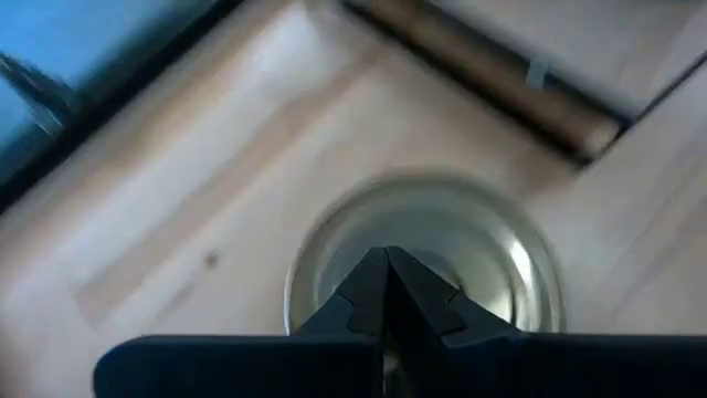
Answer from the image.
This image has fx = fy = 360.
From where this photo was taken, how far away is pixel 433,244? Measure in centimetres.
Maybe 11.4 cm.
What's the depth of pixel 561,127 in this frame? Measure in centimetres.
It's roughly 14.5 cm from the lens.
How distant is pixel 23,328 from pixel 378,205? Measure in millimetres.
Looks like 193 mm.
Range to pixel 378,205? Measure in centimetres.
The depth is 11.9 cm.
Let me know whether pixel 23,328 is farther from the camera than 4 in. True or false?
true
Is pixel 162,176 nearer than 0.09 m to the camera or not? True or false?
false
